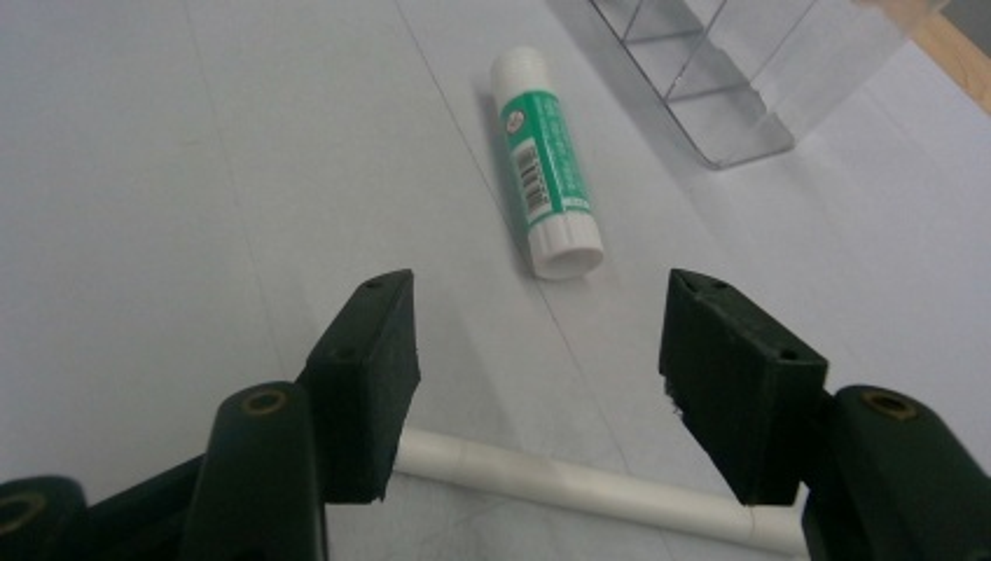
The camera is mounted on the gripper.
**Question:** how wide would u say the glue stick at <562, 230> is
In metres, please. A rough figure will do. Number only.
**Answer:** 0.02

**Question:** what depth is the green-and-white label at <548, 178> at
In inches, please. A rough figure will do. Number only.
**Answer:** 7

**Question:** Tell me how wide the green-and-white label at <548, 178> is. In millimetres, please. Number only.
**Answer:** 22

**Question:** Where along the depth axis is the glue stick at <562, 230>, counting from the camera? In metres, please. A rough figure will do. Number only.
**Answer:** 0.17

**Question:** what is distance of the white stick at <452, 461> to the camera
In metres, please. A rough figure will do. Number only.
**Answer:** 0.15

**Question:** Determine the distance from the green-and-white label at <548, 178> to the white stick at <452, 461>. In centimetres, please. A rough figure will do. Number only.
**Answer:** 10

